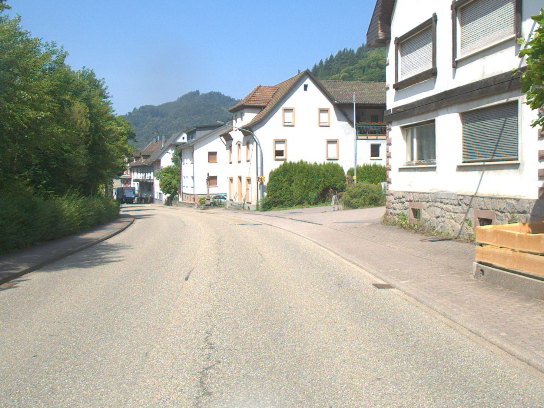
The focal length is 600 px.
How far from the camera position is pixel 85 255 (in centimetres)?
1628

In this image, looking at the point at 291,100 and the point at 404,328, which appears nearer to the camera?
the point at 404,328

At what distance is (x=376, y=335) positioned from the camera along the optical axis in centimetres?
664

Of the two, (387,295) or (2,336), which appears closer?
(2,336)

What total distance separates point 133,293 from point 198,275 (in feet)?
6.19

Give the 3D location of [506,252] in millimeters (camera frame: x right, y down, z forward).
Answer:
(3593, 706, 9181)

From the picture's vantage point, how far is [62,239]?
68.4 ft

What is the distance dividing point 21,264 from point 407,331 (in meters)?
9.74

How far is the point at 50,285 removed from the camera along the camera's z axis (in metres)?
10.9

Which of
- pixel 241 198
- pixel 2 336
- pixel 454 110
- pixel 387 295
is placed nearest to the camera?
pixel 2 336

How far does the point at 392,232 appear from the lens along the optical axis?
764 inches

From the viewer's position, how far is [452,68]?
1680 cm

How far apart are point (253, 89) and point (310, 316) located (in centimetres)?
5223

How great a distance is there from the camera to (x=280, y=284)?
406 inches

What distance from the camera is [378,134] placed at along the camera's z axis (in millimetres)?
59373

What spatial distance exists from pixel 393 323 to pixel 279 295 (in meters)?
2.29

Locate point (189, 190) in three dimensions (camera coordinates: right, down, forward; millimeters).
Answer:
(-10930, -1707, 79484)

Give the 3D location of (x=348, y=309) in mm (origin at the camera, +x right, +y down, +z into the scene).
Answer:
(1042, 1383, 8216)

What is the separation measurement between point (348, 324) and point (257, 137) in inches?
1812

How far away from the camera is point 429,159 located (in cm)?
1896

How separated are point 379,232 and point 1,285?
1227 cm

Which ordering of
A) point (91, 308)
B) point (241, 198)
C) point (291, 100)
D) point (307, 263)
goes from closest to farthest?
point (91, 308), point (307, 263), point (291, 100), point (241, 198)

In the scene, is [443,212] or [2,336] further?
[443,212]
